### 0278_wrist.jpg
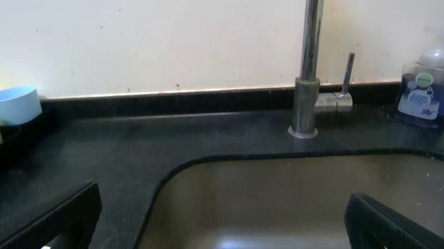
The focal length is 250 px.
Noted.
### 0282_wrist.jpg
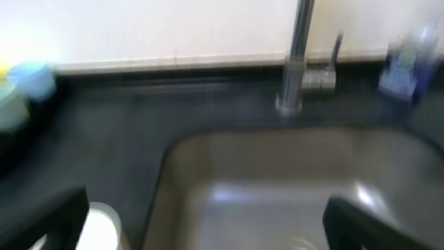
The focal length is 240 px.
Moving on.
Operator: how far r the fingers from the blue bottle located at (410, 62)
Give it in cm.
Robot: About 40.5 cm.
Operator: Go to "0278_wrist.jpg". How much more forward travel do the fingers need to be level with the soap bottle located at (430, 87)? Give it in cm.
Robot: 26.6 cm more.
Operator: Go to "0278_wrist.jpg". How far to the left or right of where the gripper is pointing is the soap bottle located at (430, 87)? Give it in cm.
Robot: About 27.5 cm to the right.
